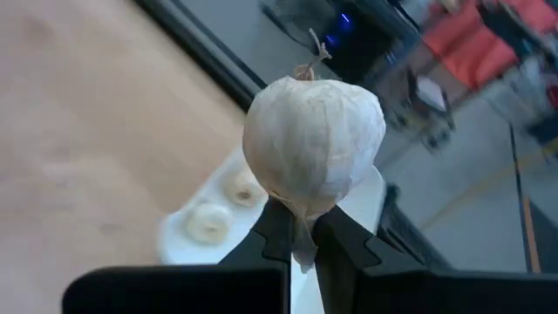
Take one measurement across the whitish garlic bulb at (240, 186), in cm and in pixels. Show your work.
Actual size ≈ 3.7 cm
Edges: (231, 173), (254, 205)
Size in pixels = √((254 − 231)² + (205 − 173)²) = 39 px
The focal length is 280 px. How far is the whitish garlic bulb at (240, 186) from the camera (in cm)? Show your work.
Depth = focal length × actual size ÷ size in pixels = 280 × 3.7 ÷ 39 = 26.6 cm
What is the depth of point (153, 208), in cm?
24.4
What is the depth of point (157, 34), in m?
0.355
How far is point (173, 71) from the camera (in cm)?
33.7
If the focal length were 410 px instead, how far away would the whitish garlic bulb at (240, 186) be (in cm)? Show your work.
Depth = focal length × actual size ÷ size in pixels = 410 × 3.7 ÷ 39 = 38.9 cm
